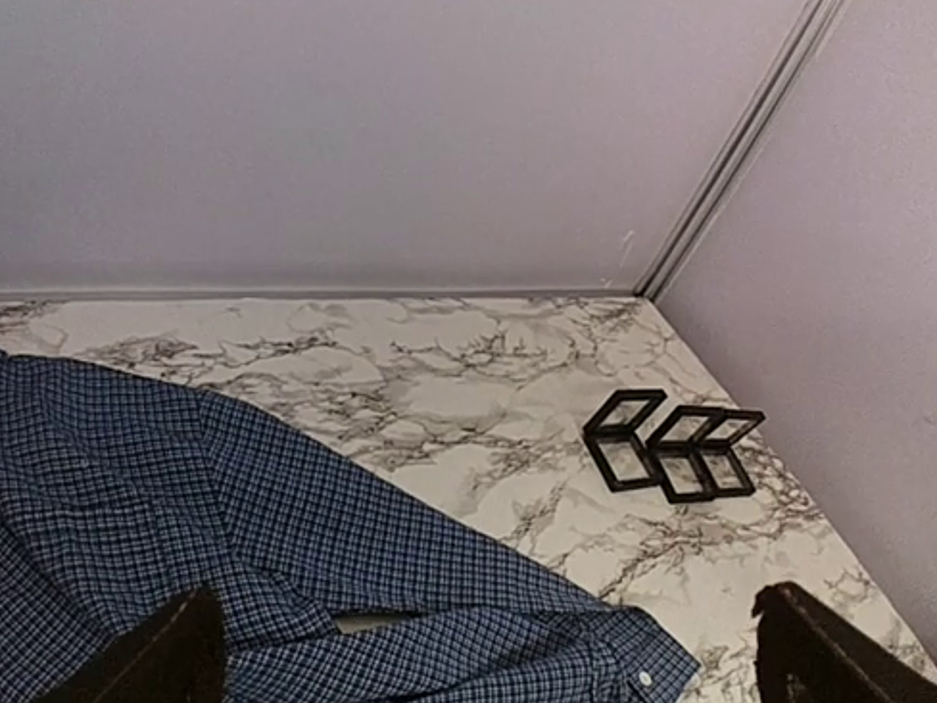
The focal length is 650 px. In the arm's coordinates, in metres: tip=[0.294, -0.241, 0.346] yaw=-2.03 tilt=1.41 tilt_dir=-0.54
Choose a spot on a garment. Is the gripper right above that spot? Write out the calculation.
Garment: at (79, 492)
Going straight down, the gripper lands: below the picture
Offset right in the picture ≈ -0.165 m
Offset up in the picture ≈ 0.180 m
Picture right, in the arm's axes = (cos(yaw), sin(yaw)) = (cos(-2.03), sin(-2.03)) = (-0.443, -0.896)
Picture up, in the arm's axes = (-sin(yaw), cos(yaw)) = (0.896, -0.443)
Move = offset right · picture right + offset up · picture up = -0.165 · (-0.443, -0.896) + 0.180 · (0.896, -0.443) = (0.234, 0.068) m
New position = tip + move = (0.294, -0.241) + (0.234, 0.068) = (0.528, -0.173) m
Length of the move = √(0.234² + 0.068²) = 0.244 m
Lined up (within 0.02 m)? 0.244 ≥ 0.02, so no
